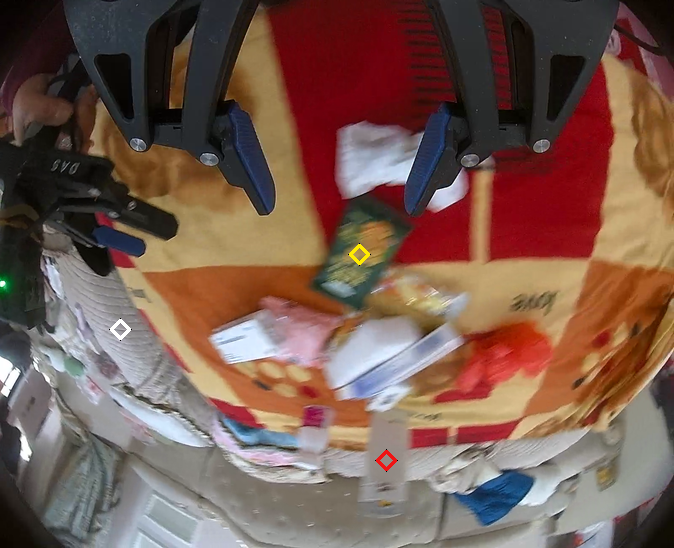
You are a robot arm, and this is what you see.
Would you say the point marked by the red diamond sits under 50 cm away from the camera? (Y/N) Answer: Y
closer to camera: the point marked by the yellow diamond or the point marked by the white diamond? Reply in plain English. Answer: The point marked by the yellow diamond is closer to the camera.
